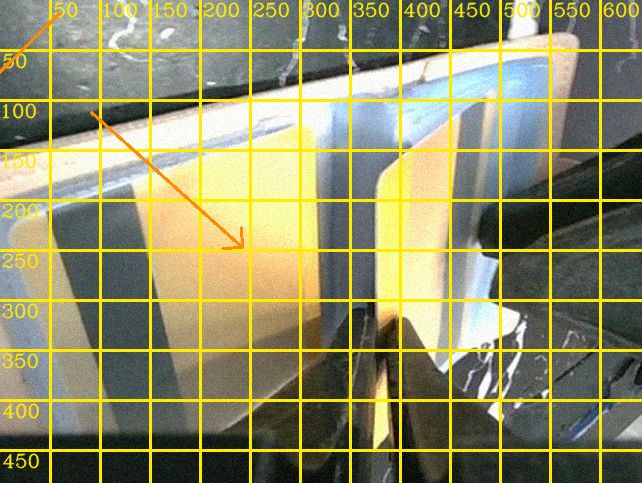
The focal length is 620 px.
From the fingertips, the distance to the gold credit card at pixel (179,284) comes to 2.0 inches.
